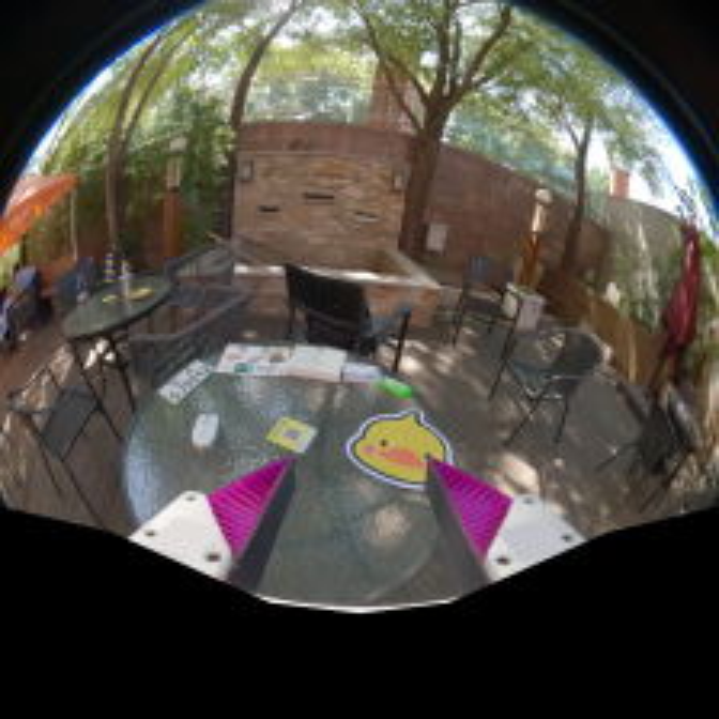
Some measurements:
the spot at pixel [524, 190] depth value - 3.93 m.
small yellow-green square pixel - [293, 431]
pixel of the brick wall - [322, 187]
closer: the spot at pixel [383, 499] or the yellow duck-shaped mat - The spot at pixel [383, 499].
